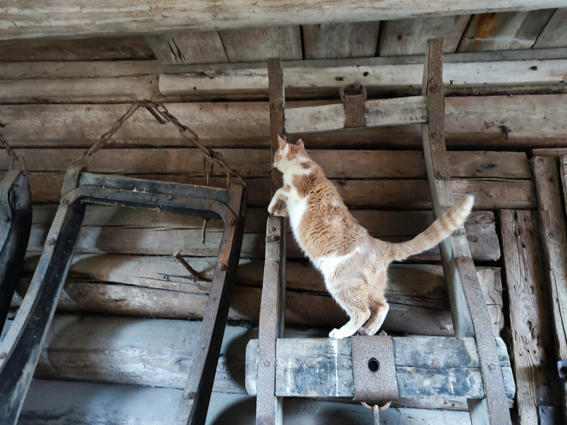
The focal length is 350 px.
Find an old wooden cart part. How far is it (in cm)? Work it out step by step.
Location: (380, 353)
Endpoints: (246, 367), (511, 369)
Span in the image = sqrt((511 - 246)^2 + (369 - 367)^2) = 265 px
True span ≈ 55.5 cm
Distance = focal length * true span / span in the image = 350 * 55.5 / 265 = 73.3 cm
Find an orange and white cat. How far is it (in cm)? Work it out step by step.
Location: (346, 240)
Endpoints: (274, 155), (386, 313)
Span in the image = sqrt((386 - 274)^2 + (313 - 155)^2) = 194 px
True span ≈ 48.7 cm
Distance = focal length * true span / span in the image = 350 * 48.7 / 194 = 87.9 cm
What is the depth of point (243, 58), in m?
1.285
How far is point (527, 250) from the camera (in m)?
1.072
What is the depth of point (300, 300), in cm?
111.2
